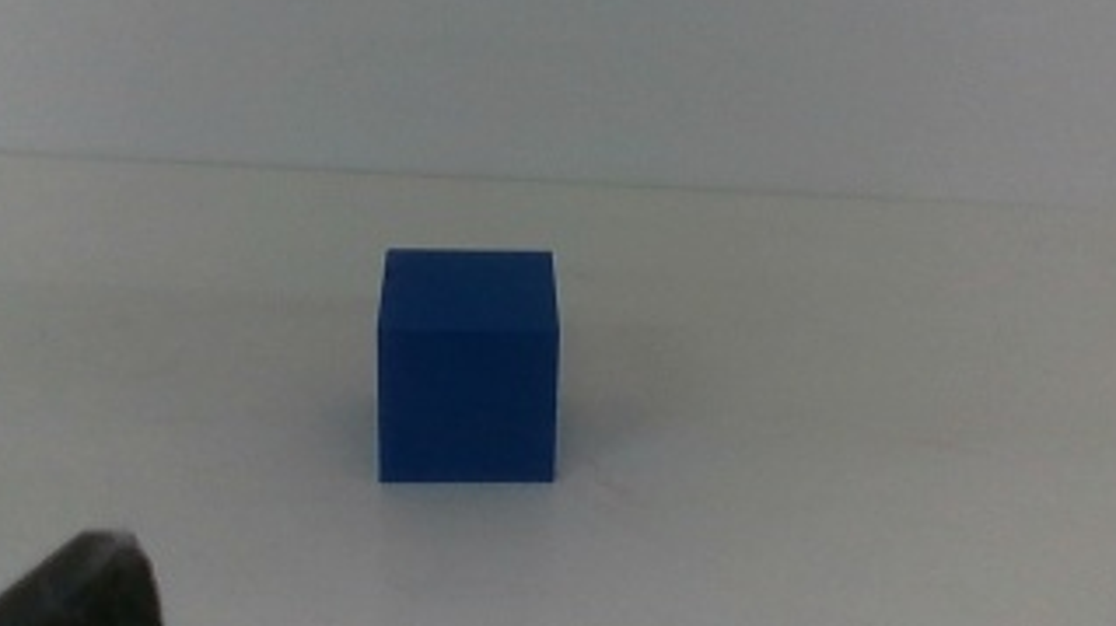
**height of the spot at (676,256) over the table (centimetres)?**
0.0 centimeters.

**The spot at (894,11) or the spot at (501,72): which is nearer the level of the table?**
The spot at (501,72).

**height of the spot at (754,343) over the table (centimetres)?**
0.0 centimeters.

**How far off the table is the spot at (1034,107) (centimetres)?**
4.7 centimeters.

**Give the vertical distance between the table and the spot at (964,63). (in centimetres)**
6.3 centimeters.

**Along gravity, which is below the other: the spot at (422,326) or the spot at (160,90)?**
The spot at (160,90).

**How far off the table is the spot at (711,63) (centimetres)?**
5.7 centimeters.

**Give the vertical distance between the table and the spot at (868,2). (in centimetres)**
8.6 centimeters.

